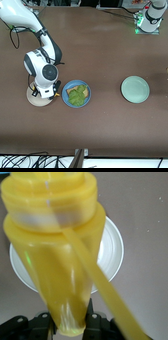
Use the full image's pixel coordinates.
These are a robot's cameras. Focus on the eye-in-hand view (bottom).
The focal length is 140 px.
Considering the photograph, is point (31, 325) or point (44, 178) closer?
point (31, 325)

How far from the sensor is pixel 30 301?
0.33 m

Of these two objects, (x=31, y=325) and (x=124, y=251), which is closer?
(x=31, y=325)

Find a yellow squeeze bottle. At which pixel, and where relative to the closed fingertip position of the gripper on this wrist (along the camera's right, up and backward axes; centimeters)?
(54, 242), offset (-1.5, 7.3, 4.0)

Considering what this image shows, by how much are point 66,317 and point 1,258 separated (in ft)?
0.67

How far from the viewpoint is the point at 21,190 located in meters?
0.16

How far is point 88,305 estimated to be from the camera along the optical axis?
136 mm

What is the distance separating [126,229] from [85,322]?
188 mm

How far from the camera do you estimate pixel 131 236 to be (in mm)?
264

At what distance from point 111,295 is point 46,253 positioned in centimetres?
6.6

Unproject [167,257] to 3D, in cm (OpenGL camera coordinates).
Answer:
(18.9, -0.4, -30.6)

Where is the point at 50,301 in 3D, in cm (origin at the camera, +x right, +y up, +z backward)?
(-3.2, -4.2, -12.6)

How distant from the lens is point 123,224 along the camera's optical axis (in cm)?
24.7

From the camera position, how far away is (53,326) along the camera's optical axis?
123mm

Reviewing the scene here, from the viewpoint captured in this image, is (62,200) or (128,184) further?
(128,184)

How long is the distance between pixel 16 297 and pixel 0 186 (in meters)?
0.24

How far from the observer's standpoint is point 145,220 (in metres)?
0.25

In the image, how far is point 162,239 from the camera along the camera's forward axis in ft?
0.91
